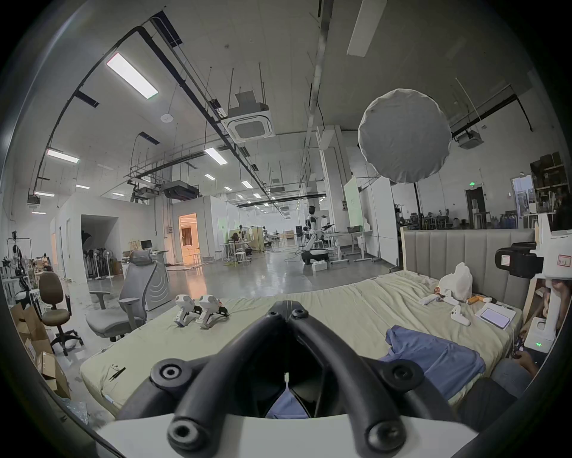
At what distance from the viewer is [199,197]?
711.3cm

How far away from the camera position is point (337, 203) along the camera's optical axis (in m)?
5.981

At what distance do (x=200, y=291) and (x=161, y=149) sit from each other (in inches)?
249.78

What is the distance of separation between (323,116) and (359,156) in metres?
2.491

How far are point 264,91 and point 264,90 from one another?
0.032m

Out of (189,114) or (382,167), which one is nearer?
(382,167)

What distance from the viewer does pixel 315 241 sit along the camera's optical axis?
4.485 metres

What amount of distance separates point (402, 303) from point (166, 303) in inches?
121.70

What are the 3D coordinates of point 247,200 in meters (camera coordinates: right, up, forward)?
(-1.950, 1.446, 8.158)

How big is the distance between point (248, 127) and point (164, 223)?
5.866 metres

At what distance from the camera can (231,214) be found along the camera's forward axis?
790.1 cm

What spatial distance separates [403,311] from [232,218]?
7.948 m

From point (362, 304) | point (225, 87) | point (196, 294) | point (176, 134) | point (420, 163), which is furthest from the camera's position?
point (176, 134)

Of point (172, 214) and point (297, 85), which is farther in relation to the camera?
point (172, 214)

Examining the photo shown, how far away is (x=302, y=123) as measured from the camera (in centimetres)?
573.5

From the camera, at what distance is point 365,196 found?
3960mm

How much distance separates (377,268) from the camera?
3.020 metres

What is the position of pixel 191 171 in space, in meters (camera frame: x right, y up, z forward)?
(-4.491, 2.768, 6.905)

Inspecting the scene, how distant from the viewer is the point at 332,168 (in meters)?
6.136

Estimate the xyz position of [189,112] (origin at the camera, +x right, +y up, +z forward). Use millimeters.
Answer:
(-3159, 3799, 4011)

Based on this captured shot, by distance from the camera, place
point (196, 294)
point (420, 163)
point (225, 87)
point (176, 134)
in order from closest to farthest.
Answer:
point (420, 163), point (196, 294), point (225, 87), point (176, 134)

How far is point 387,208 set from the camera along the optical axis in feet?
9.221

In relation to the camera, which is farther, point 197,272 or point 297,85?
point 197,272
